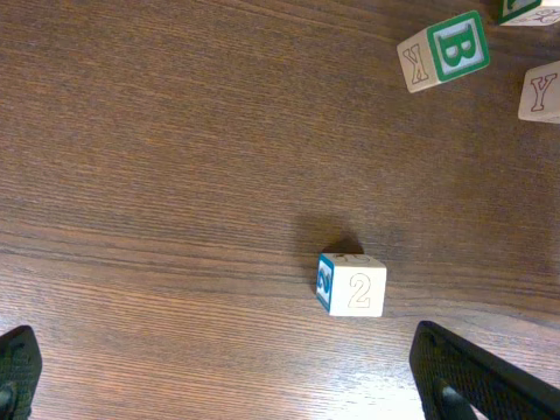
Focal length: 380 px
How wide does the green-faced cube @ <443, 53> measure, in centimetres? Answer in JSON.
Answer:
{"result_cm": 2.9}
